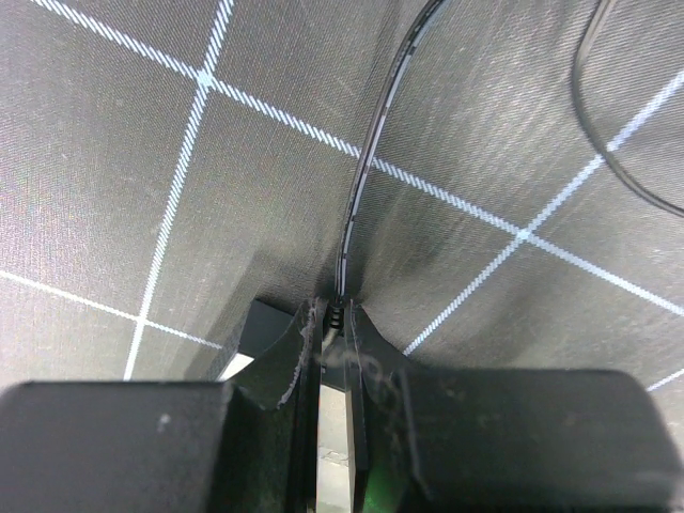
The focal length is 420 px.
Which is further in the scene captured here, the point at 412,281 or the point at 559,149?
the point at 412,281

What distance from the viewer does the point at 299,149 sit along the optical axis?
0.12 m

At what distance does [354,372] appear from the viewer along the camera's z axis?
84 millimetres

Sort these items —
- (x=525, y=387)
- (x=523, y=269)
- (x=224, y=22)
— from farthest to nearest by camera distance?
(x=523, y=269), (x=224, y=22), (x=525, y=387)

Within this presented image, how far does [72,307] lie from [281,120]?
124 millimetres

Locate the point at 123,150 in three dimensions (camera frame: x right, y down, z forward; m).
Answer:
(-0.064, -0.032, 0.122)

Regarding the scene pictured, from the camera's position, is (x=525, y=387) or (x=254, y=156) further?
(x=254, y=156)

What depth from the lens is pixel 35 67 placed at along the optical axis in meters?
0.11

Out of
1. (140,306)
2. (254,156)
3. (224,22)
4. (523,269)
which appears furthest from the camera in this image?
(140,306)

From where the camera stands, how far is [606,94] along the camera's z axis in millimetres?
103

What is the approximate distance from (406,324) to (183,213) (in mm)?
91

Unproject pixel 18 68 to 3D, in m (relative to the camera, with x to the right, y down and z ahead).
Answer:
(-0.085, -0.050, 0.109)

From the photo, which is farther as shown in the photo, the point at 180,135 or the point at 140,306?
the point at 140,306

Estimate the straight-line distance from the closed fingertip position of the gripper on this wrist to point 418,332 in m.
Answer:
0.04

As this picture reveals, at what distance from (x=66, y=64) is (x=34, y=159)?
3.6 centimetres

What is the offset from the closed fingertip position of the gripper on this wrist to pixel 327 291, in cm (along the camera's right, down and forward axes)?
(-0.2, -0.6, 0.5)

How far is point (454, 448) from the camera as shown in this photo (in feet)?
0.10

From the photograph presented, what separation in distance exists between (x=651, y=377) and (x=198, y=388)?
205 millimetres

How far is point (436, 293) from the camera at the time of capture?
15.1cm

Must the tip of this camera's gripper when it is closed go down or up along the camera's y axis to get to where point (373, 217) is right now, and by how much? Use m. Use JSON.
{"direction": "up", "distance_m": 0.031}

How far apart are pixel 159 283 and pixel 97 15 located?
90 mm

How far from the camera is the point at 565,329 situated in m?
0.16

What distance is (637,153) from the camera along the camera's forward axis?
0.369 feet

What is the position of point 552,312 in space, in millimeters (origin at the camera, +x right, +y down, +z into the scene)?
(77, 20, 154)

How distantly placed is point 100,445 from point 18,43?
0.391 ft

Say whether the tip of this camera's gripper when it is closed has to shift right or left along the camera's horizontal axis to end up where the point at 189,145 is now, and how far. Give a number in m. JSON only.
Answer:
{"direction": "left", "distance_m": 0.041}

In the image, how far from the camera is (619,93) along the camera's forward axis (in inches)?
4.05
